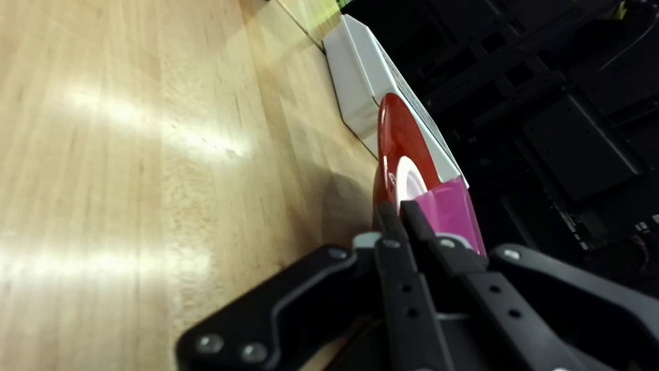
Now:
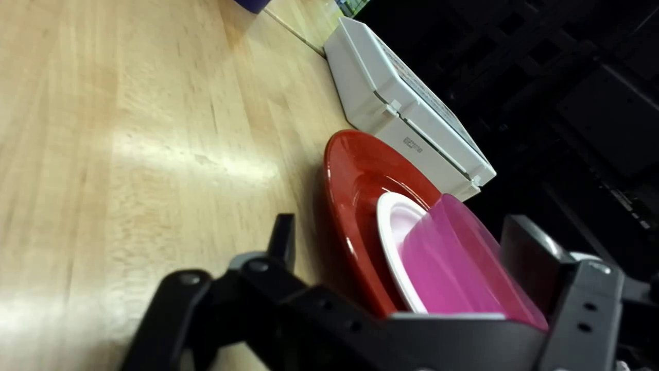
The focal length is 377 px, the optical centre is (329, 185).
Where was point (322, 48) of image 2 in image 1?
[321, 43]
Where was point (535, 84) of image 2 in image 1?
[507, 103]
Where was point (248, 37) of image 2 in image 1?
[261, 26]
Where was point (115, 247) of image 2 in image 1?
[170, 237]
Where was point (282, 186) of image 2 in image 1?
[294, 185]
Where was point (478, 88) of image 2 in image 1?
[454, 99]
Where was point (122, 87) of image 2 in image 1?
[164, 75]
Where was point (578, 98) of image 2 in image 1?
[543, 123]
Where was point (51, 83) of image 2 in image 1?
[108, 67]
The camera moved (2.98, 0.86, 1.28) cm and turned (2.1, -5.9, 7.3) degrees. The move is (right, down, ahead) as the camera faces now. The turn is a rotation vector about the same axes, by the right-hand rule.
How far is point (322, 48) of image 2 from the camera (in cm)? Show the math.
In image 1: (321, 43)
Lens distortion: small
Without the rotation = (321, 43) rotated by (-2.1, 5.9, -7.3) degrees = (343, 58)
Shift in x = 343 − 322 = 21 px
Pixels from centre = 343 − 329 = 14 px
Depth = (focal length × move right − pixels from centre × move ahead) / shift = (377 × 2.98 − 14 × 1.28) / 21 = (1123.46 − 17.92) / 21 = 1105.54 / 21 = 52.6 cm
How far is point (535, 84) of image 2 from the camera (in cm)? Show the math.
In image 1: (507, 103)
Lens distortion: small
Without the rotation = (507, 103) rotated by (-2.1, 5.9, -7.3) degrees = (543, 88)
Shift in x = 543 − 535 = 8 px, too small to triangulate
Depth by eye ≈ 104.0 cm
